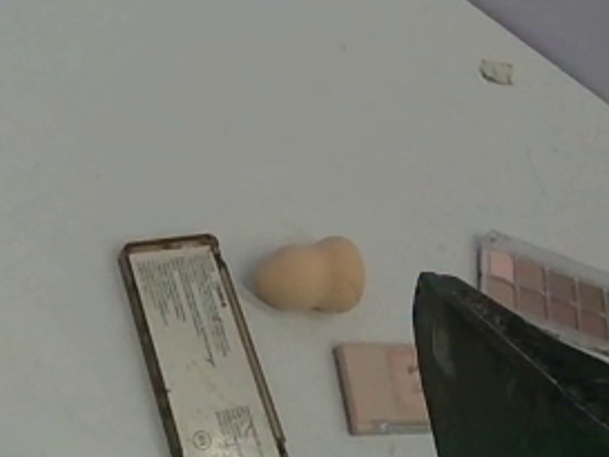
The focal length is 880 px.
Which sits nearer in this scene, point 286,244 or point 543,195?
point 286,244

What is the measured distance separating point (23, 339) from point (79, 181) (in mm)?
94

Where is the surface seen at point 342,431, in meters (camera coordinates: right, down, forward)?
(0.018, 0.099, 0.439)

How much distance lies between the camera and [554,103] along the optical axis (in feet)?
2.120

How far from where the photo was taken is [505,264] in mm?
538

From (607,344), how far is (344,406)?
184mm

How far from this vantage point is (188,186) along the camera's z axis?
0.474 metres

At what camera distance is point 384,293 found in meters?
0.494

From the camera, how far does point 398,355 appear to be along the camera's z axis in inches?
18.27

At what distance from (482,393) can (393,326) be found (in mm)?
369

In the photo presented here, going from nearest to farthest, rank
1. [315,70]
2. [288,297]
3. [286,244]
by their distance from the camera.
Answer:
[288,297] < [286,244] < [315,70]

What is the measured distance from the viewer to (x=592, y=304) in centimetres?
55.0

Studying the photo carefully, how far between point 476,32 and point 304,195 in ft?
0.753

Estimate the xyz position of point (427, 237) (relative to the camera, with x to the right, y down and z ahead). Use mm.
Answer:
(71, 5, 528)

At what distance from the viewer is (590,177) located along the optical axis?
2.031 feet

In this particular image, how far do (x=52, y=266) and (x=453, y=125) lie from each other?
11.49 inches

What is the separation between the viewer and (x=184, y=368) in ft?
1.335

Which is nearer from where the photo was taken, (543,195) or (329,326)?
(329,326)

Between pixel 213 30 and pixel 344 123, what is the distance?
3.97 inches

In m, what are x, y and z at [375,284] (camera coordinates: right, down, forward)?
(0.038, 0.030, 0.494)

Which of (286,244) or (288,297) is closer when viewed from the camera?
(288,297)

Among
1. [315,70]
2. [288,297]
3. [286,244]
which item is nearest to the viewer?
[288,297]

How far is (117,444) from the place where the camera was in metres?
0.386
